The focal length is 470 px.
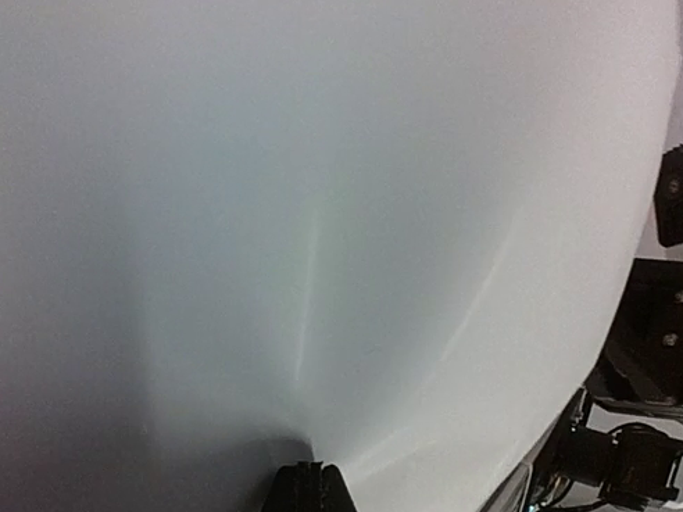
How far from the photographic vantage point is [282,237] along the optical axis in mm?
78

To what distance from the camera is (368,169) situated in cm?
8.9

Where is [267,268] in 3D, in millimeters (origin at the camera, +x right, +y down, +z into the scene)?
(-12, 2, 77)

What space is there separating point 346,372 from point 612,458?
47.4cm

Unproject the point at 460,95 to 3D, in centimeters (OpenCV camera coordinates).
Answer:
(2.8, -3.7, 10.3)

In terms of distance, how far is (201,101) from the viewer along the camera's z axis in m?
0.060

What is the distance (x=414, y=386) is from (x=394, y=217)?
0.049m

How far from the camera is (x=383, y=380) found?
0.359 feet

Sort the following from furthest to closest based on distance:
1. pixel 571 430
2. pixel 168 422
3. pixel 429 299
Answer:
pixel 571 430, pixel 429 299, pixel 168 422

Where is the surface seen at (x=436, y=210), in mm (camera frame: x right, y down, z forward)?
(22, -10, 107)

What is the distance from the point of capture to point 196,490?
0.076 metres

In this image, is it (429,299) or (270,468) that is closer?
(270,468)

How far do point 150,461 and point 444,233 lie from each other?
0.081 m

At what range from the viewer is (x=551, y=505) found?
441mm

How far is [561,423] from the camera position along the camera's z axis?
1.523ft

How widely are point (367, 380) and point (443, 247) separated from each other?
36 millimetres

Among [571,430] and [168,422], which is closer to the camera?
[168,422]

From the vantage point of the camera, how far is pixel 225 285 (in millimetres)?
71

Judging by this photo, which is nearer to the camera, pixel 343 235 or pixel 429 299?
pixel 343 235

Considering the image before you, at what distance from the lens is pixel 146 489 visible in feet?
0.223

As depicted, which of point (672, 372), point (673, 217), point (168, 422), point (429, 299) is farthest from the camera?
point (673, 217)

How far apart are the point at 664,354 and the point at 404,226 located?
0.507 feet

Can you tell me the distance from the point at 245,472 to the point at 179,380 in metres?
0.028
